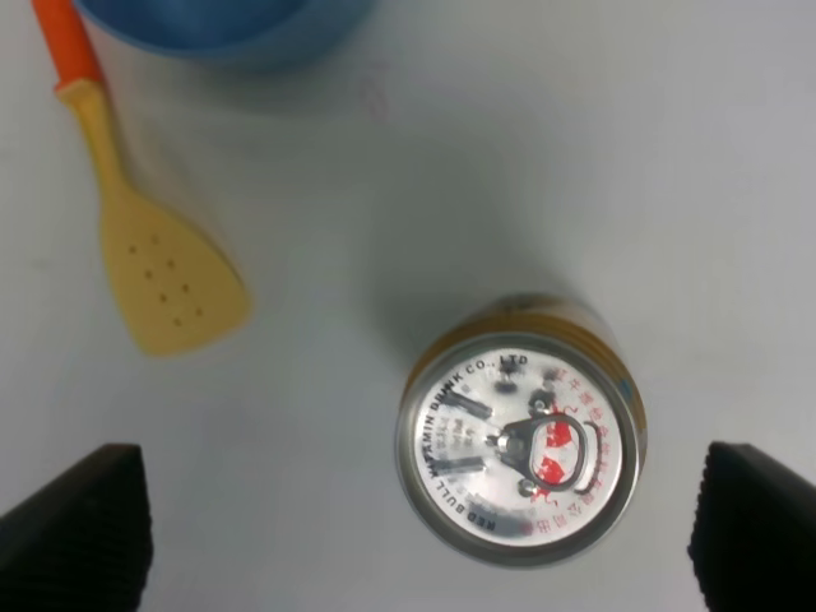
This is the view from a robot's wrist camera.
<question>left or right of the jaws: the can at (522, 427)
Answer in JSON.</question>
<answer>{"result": "right"}</answer>
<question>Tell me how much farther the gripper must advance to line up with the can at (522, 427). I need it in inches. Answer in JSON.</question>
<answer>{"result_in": 2.5}</answer>
